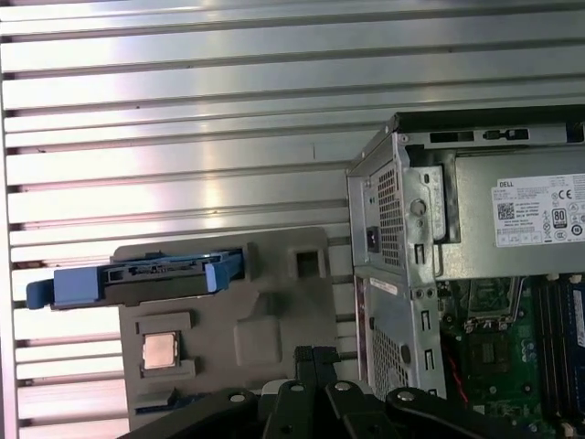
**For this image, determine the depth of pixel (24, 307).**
0.377 m.

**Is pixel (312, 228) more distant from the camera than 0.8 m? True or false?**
False.

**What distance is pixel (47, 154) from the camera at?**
0.378 m.

